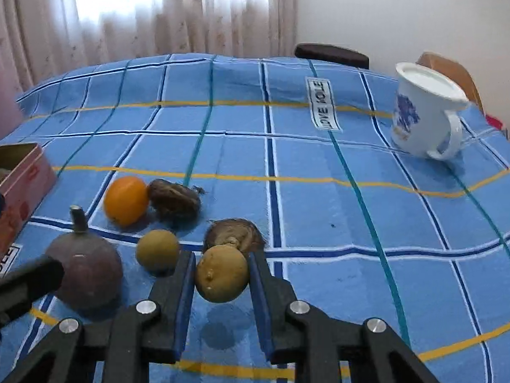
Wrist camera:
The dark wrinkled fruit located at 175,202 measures 3.7 cm across.
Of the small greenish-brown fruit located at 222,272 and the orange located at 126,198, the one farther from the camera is the orange.
